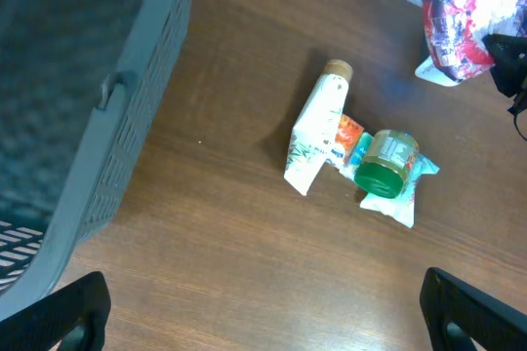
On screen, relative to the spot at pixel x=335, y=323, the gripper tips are higher.
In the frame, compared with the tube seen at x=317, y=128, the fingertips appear lower.
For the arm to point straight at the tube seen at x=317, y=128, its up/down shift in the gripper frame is 72 mm down.
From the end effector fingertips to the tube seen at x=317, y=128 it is 400 mm.
